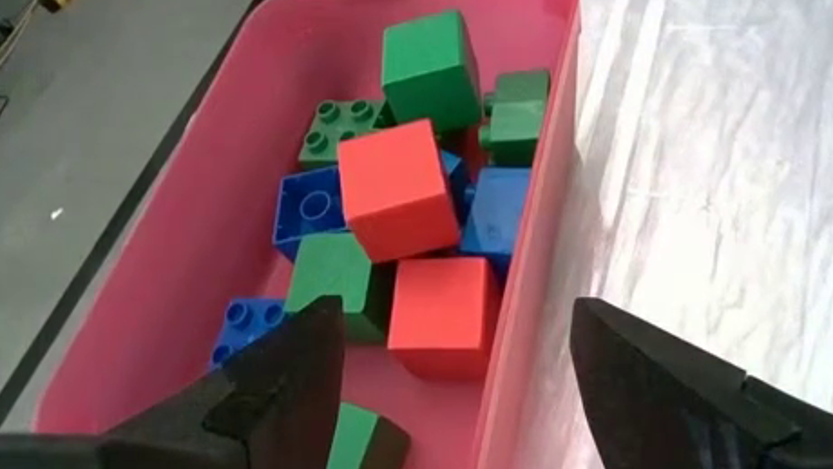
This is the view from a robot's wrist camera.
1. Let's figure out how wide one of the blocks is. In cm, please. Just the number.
3.1
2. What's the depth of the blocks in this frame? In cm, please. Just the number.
17.1
